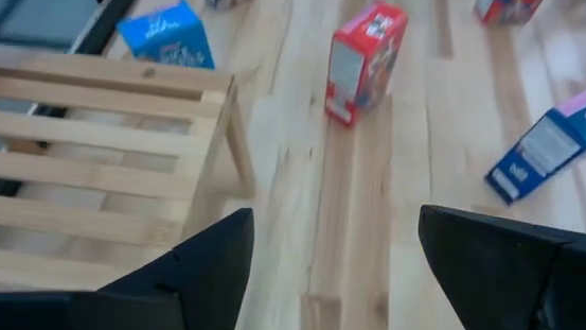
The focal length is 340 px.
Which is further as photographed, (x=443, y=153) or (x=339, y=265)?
(x=443, y=153)

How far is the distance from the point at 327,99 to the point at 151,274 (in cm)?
37.0

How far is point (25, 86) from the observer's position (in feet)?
0.764

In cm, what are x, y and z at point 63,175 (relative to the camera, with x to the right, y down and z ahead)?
(-13.1, 0.6, 19.8)

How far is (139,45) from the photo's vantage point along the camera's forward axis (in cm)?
33.3

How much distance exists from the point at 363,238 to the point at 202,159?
21.6cm

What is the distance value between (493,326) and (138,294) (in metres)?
0.070

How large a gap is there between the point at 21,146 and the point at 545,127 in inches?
16.10

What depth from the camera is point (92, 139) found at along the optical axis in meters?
0.212

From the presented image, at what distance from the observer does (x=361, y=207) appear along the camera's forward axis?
1.239 ft

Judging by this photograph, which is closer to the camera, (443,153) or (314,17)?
(443,153)

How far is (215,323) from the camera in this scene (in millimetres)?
76

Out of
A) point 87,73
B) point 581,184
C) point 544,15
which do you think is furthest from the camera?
point 544,15

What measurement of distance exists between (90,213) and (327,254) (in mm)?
228

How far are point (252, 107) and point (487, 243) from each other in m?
0.396

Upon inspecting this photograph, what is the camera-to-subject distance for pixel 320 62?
48.7 centimetres

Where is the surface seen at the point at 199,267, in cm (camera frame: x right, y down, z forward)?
(-1.8, 2.0, 6.9)

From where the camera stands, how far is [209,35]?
51.3cm

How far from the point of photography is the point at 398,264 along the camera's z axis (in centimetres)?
34.6

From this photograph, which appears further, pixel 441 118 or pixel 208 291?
pixel 441 118

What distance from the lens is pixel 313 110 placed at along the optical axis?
44.4 cm

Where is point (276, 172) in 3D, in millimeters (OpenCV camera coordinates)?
(-19, 8, 399)

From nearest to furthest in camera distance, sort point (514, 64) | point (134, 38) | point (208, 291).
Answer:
point (208, 291) < point (134, 38) < point (514, 64)
